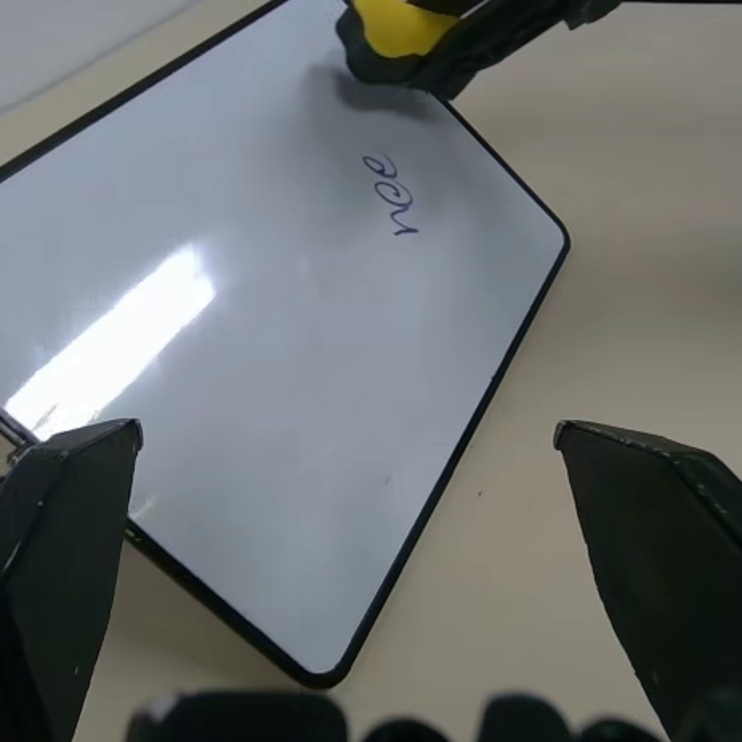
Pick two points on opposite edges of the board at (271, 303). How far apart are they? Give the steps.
Physical size ≈ 19.8 cm
Edges: (64, 129), (457, 460)
Size in pixels = √((457 − 64)² + (460 − 129)²) = 514 px
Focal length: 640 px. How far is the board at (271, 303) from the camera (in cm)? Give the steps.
Depth = focal length × physical size / size in pixels = 640 × 19.8 / 514 = 24.7 cm
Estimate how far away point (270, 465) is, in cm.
22.2
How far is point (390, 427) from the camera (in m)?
0.253
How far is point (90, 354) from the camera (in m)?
0.204
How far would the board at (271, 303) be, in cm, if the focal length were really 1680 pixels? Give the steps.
Depth = focal length × physical size / size in pixels = 1680 × 19.8 / 514 = 64.7 cm
